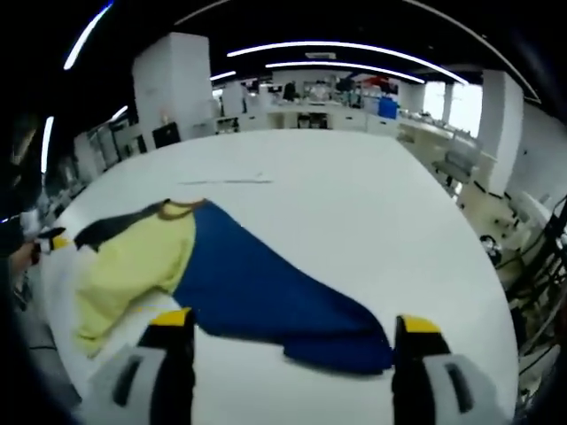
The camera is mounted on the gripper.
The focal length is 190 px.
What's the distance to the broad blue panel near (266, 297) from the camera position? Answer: Maybe 19.1 cm.
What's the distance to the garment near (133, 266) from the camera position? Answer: Maybe 22.6 cm.
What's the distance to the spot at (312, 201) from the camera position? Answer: Maybe 33.7 cm.
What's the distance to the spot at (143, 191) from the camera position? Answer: Maybe 46.0 cm.
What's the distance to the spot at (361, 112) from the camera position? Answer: Maybe 194.5 cm.
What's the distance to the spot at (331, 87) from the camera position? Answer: Maybe 484.7 cm.
